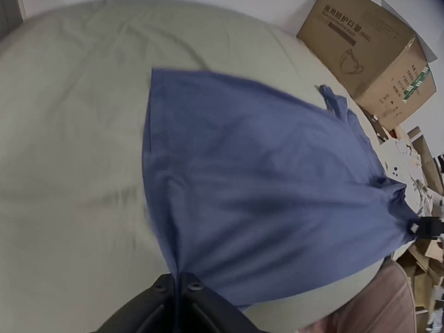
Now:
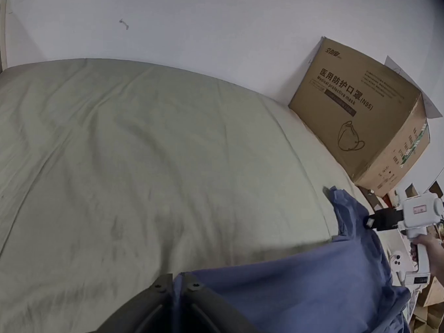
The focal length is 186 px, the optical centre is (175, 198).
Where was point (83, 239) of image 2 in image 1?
[135, 74]
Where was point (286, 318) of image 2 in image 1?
[275, 127]
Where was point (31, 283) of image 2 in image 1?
[100, 94]
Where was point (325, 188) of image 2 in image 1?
[316, 85]
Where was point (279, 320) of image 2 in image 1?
[269, 126]
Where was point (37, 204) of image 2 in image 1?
[100, 65]
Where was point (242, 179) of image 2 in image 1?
[240, 60]
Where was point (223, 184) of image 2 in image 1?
[225, 59]
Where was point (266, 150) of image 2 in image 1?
[264, 52]
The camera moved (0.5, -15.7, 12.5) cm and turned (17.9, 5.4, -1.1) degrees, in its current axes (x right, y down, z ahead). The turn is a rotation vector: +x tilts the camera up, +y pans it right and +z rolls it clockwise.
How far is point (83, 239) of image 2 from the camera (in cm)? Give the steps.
Same point in image 1: (135, 74)
Lens distortion: too large to triangulate
Depth ≈ 17.3 cm
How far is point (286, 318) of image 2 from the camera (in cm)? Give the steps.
Same point in image 1: (275, 127)
Lens distortion: too large to triangulate
Depth ≈ 15.7 cm
